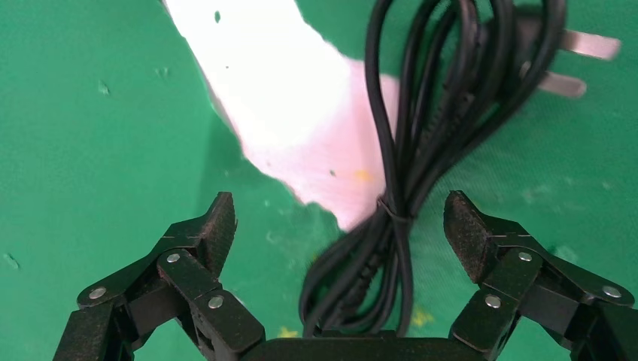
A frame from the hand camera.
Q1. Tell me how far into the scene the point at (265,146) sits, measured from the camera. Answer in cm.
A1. 17.3 cm or so.

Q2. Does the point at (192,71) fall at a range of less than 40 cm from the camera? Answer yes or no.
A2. Yes

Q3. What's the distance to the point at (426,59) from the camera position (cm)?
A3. Maybe 13.8 cm.

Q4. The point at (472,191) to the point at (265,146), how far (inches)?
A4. Around 4.2 in, point to point.

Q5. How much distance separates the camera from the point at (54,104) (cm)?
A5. Around 20.2 cm.

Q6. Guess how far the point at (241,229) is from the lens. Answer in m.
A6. The depth is 0.196 m.

